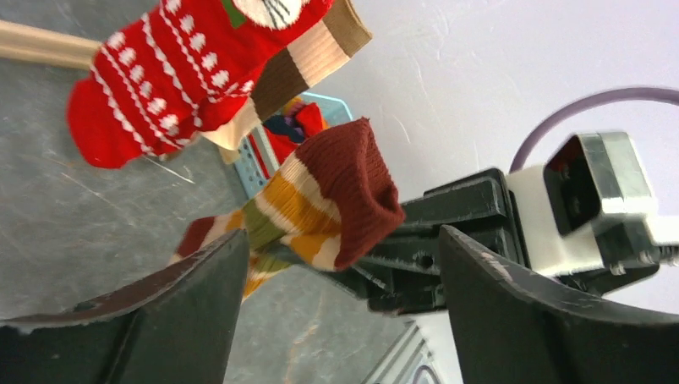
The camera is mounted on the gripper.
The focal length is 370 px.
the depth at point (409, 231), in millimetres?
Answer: roughly 195 millimetres
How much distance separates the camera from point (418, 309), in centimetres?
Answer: roughly 21.2 centimetres
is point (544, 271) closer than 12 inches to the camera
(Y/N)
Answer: Y
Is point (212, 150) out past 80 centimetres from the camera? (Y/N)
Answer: N
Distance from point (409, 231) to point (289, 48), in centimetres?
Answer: roughly 22.8 centimetres
